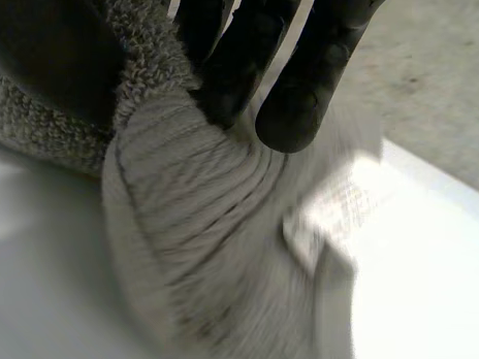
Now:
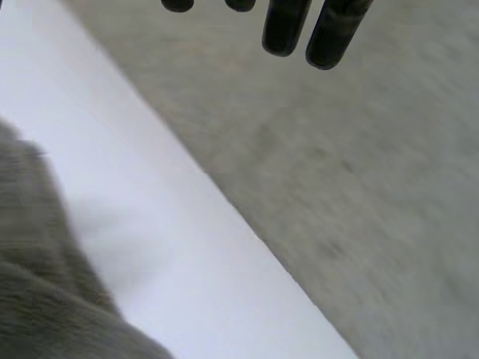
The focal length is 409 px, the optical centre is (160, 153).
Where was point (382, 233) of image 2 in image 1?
[463, 43]
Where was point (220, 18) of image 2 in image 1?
out of view
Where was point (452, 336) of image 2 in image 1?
out of view
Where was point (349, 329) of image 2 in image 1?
[455, 163]
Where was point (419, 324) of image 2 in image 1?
out of view
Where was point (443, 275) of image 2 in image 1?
out of view
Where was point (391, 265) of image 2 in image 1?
out of view
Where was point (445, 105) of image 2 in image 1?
out of view
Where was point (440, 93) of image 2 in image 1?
out of view
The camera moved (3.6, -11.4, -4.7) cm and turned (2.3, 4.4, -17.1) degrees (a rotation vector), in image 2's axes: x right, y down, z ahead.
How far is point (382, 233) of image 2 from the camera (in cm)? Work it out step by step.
In image 1: (463, 43)
Lens distortion: too large to triangulate
Estimated depth ≈ 54.3 cm
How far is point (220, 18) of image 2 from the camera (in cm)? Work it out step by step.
In image 1: out of view, so can't triangulate
Estimated depth ≈ 64.5 cm
